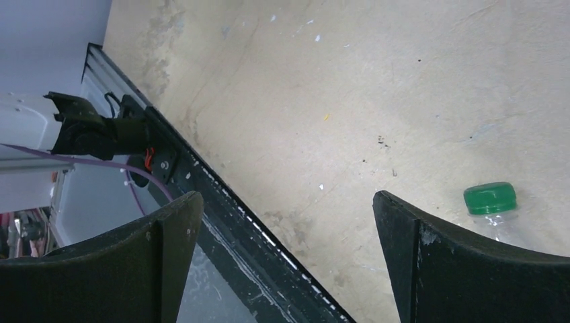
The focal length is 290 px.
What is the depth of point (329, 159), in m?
0.323
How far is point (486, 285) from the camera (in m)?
0.064
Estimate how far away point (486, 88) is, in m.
0.234
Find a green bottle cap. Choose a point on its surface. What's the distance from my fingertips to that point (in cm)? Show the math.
Where the fingertips would meet: pixel (287, 196), depth ≈ 15.0 cm
Green bottle cap: pixel (489, 198), depth ≈ 20.2 cm
Ahead = object depth - fingertip depth = 20.2 - 15.0 = 5.2 cm
Right of the fingertips ≈ 14.2 cm
Down from the fingertips ≈ 0.7 cm
Distance = sqrt(ahead^2 + right^2 + down^2) = sqrt(5.2^2 + 14.2^2 + 0.7^2) = 15.1 cm
